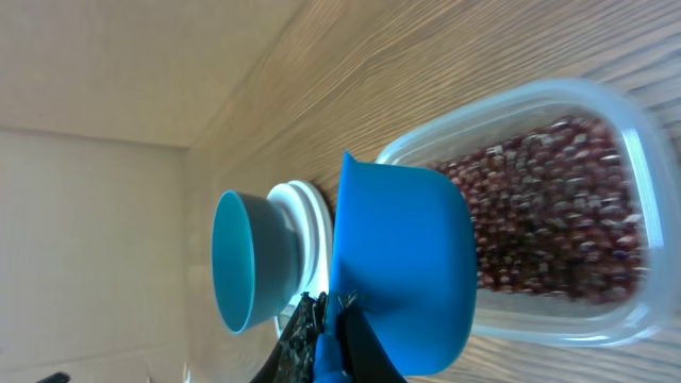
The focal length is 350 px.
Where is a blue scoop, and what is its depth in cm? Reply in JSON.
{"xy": [402, 261], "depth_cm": 10.3}
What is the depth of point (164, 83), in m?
0.70
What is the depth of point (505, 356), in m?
0.23
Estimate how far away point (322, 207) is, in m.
0.41
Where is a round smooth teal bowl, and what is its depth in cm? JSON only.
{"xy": [253, 246], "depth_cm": 34.7}
